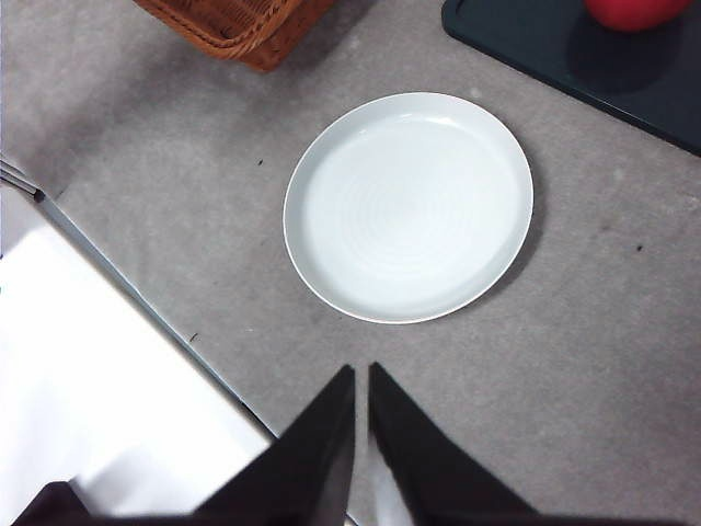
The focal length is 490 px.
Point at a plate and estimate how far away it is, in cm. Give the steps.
Position in the image: (409, 206)
Edges: (284, 208), (532, 208)
Apparent span = 532 - 284 = 248 px
Actual span ≈ 18.4 cm
Depth = focal length · actual span / apparent span = 490 · 18.4 / 248 = 36.4 cm
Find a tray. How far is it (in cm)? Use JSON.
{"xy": [615, 66], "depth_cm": 36.4}
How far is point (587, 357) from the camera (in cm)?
31.2
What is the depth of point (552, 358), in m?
0.317
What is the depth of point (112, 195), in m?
0.465
